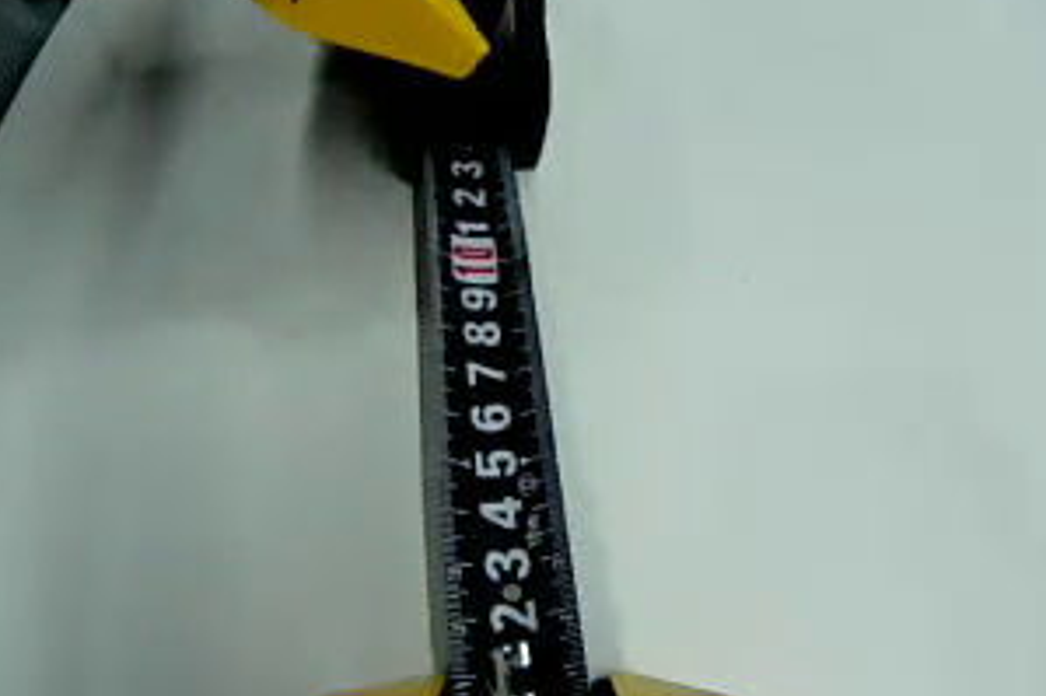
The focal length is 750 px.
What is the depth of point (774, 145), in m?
0.191
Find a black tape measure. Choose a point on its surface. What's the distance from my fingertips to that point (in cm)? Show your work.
Where the fingertips would meet: at (526, 671), depth ~ 12.5 cm
Black tape measure: at (502, 575), depth ~ 12.2 cm
Forward = object depth - fingertip depth = 12.2 - 12.5 = -0.3 cm
Right of the fingertips ~ -0.4 cm
Down from the fingertips ~ -2.0 cm
Straight-line distance = sqrt(forward**2 + right**2 + down**2) = sqrt((-0.3)**2 + (-0.4)**2 + (-2.0)**2) = 2.1 cm
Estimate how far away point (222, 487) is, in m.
0.147
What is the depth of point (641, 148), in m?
0.192
